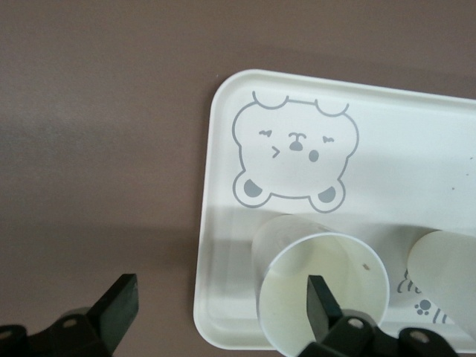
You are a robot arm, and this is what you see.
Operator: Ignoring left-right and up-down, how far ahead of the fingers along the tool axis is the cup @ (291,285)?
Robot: About 6.6 centimeters
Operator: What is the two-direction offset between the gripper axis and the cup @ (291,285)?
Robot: 5.2 centimeters to the right, 2.8 centimeters down
